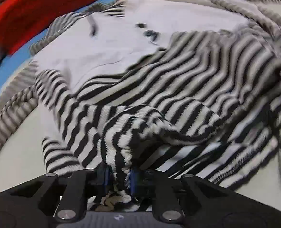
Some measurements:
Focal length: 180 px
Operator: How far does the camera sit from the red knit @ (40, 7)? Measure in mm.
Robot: 659 mm
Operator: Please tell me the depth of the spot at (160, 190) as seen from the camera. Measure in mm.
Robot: 81 mm
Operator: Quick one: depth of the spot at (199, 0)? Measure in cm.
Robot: 40 cm
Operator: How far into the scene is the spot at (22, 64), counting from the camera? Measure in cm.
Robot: 54 cm
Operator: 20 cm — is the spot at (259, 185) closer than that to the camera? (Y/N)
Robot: Y
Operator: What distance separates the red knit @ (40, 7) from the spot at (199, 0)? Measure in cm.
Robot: 72 cm
